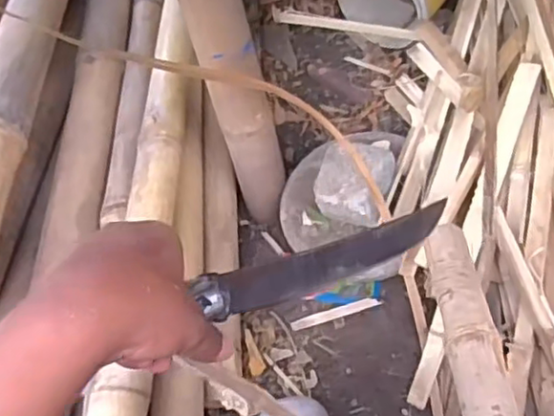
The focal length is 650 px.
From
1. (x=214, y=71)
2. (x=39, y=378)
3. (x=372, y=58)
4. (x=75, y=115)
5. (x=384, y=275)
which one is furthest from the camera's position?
(x=372, y=58)

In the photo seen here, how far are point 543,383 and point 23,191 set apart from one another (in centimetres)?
77.0

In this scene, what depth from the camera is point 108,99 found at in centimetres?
102.7

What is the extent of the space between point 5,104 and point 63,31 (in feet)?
0.710

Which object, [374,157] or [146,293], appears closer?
[146,293]

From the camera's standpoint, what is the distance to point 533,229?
0.828 metres

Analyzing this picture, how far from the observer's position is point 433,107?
0.971 metres

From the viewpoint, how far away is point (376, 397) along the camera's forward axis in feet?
2.854

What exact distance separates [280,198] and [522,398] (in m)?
0.443

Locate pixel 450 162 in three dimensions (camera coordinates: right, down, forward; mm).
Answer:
(250, -66, 911)

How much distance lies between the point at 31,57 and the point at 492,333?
2.515 ft

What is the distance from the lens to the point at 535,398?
0.772 meters

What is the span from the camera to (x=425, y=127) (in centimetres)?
94.7

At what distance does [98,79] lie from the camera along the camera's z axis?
1.040m

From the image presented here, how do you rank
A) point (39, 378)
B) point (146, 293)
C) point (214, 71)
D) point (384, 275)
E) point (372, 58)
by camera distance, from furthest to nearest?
1. point (372, 58)
2. point (384, 275)
3. point (214, 71)
4. point (146, 293)
5. point (39, 378)

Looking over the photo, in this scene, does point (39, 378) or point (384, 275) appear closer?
point (39, 378)

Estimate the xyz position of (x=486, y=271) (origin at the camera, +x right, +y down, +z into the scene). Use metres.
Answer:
(0.279, 0.084, 0.839)

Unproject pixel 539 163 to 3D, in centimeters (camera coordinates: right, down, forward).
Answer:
(35.7, -6.1, 84.7)

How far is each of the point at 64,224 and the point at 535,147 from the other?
640 mm

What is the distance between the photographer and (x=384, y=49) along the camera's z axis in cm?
115.3

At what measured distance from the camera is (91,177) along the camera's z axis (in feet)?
3.111

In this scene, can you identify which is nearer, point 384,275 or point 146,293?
point 146,293

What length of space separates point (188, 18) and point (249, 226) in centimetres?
38.6
